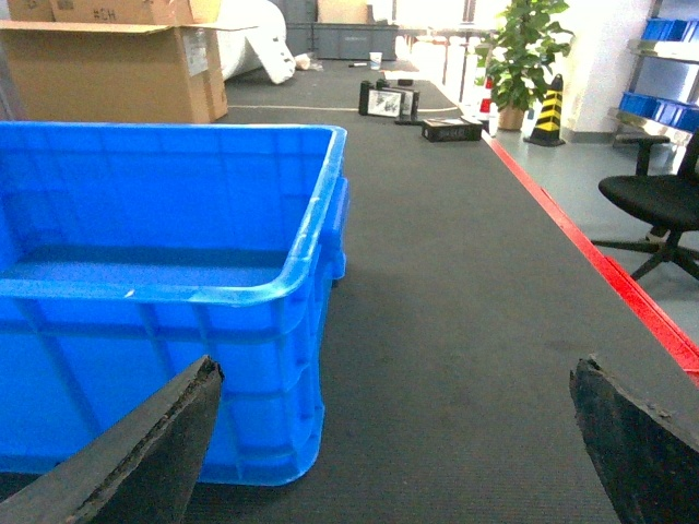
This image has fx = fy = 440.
### Locate any box and estimate the distance from the camera (centimeters). Not visible? Then just say none.
(264, 382), 25.2 centimeters

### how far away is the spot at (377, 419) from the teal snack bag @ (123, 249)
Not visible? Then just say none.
none

### What is the distance between the camera and the spot at (608, 488)?
It's roughly 9.3 centimeters from the lens.

### Tell me the distance between the spot at (286, 495) and the spot at (519, 345).
Around 26.5 centimeters.

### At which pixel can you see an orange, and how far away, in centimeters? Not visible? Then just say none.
none

